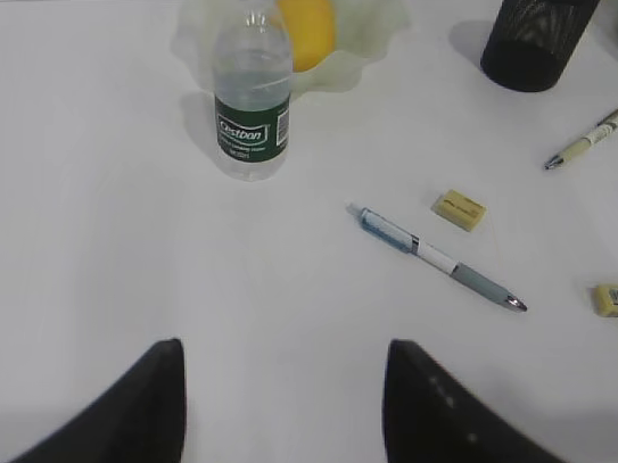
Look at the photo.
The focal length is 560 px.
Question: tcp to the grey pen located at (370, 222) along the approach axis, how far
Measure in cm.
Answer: 31.3cm forward.

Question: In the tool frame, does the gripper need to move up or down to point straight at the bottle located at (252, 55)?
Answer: For pointing at the bottle located at (252, 55), the required vertical shift in the gripper's frame is up.

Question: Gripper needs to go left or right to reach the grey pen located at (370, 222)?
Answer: Confirmed: right.

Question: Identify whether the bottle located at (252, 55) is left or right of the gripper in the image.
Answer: Looks like left.

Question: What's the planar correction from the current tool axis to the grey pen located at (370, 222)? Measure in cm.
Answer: In the gripper frame, pointing the fingers straight at the grey pen located at (370, 222) calls for a shift of 7.4cm right and 8.0cm down.

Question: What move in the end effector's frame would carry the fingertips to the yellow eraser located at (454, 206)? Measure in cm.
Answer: The gripper should go 14.2cm right, 7.0cm down and 32.4cm forward.

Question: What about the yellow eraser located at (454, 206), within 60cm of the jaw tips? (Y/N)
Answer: Y

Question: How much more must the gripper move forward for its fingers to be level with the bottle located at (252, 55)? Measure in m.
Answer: Approx. 0.301m.

